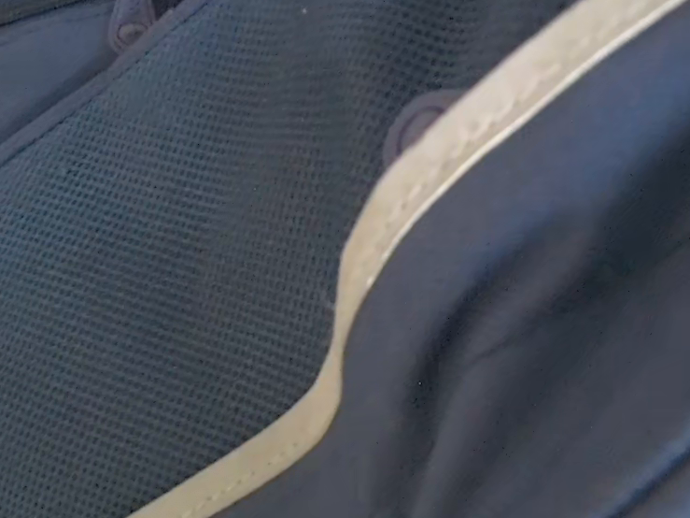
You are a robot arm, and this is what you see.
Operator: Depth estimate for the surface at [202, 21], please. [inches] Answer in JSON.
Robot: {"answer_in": 5.7}
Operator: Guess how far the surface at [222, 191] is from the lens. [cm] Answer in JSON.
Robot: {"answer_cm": 13.8}
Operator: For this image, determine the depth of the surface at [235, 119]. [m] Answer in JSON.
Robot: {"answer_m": 0.137}
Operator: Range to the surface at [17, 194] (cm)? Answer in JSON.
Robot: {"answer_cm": 16.2}
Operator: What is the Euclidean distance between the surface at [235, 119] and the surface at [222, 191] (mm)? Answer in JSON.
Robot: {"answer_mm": 14}
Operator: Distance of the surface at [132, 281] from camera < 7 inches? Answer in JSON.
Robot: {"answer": true}
